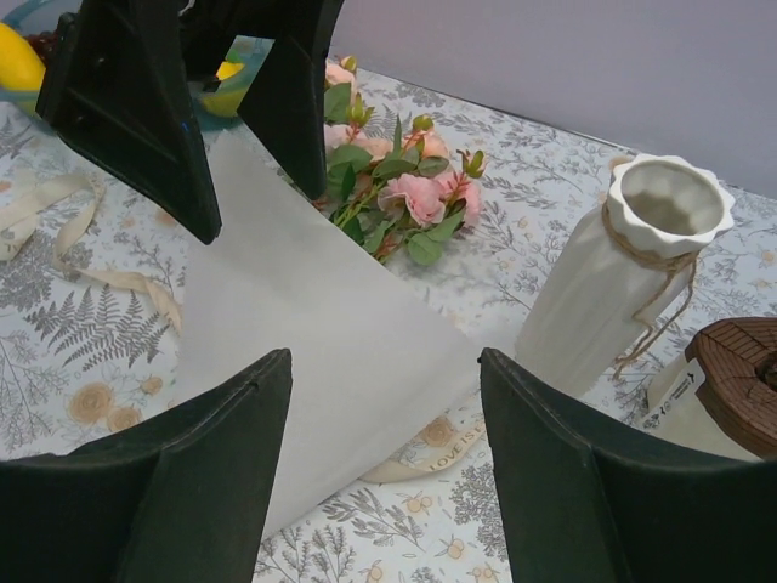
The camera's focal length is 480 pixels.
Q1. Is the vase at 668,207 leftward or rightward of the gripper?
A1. Right.

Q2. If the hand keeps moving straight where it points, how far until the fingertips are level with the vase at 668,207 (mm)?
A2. 159 millimetres more.

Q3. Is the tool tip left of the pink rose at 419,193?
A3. yes

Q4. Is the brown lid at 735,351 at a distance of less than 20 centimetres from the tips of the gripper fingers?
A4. no

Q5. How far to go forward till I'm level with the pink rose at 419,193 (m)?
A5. Around 0.328 metres to go.

